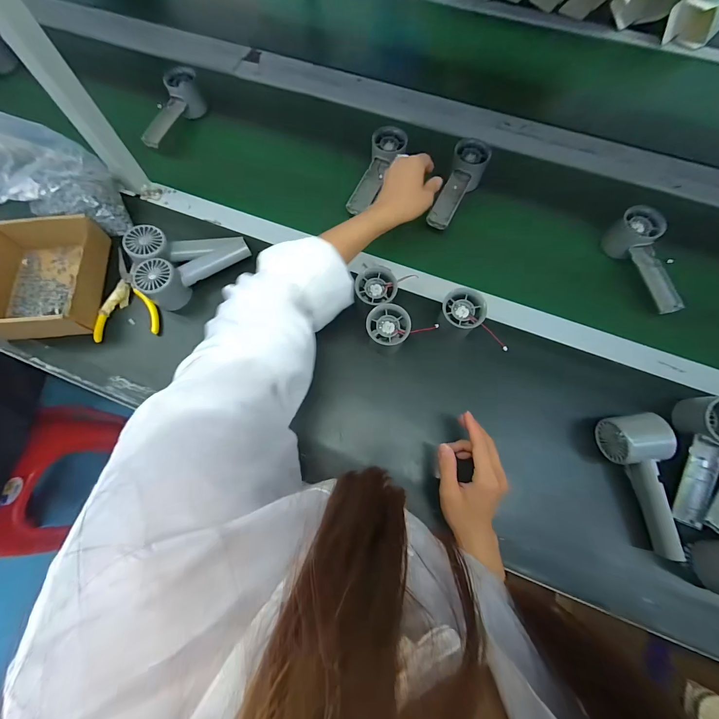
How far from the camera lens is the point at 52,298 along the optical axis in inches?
19.14

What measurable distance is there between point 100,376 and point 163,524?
41.9cm

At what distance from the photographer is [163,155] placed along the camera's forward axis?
62.8 centimetres

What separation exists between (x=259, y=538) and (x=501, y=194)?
2.336ft

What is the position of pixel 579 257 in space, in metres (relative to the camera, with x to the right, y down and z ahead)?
(0.376, -0.175, 0.549)

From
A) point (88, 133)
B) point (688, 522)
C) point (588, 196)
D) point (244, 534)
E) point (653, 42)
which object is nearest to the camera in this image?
point (244, 534)

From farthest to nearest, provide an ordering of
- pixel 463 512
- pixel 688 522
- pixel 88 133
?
pixel 88 133
pixel 688 522
pixel 463 512

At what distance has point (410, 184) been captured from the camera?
0.411 m

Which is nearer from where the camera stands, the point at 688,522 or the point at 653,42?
the point at 688,522

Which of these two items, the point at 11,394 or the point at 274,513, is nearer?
the point at 274,513

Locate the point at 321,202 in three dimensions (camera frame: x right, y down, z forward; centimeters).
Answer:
(-9.7, -39.8, 81.6)

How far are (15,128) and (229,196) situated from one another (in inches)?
13.93

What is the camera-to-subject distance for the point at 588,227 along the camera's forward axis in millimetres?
527

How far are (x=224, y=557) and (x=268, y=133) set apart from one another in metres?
0.817

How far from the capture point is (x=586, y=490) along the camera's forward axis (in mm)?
395

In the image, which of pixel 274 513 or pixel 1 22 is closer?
pixel 274 513

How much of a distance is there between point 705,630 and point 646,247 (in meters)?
0.481

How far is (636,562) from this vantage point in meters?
0.371

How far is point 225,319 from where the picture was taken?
317 millimetres

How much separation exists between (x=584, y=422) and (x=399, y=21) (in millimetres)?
1238

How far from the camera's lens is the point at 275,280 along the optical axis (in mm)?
342

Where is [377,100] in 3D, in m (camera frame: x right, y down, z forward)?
(0.037, -0.539, 0.670)

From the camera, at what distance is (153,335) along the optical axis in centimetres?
46.6
